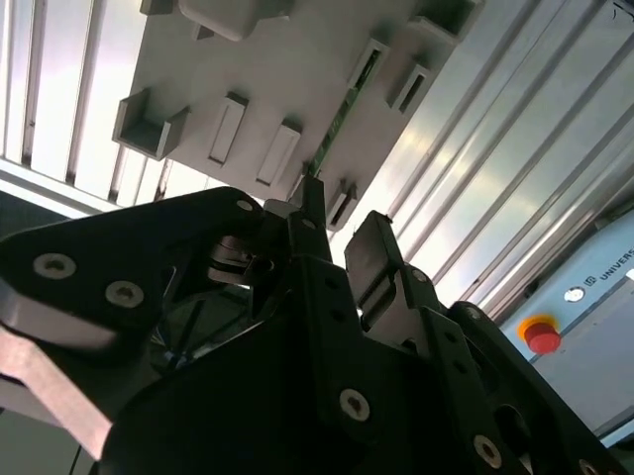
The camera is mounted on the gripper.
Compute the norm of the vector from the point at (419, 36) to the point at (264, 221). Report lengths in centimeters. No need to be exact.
I get 23 centimeters.
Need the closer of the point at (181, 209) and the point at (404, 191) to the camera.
It looks like the point at (181, 209) is nearer.
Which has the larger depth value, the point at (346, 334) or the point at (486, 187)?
Farther: the point at (486, 187)
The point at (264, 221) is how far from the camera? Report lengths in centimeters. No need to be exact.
Depth: 12 centimeters.
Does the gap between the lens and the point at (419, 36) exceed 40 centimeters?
No.
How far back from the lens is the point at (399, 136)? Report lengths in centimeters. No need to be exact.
It's 32 centimeters away.
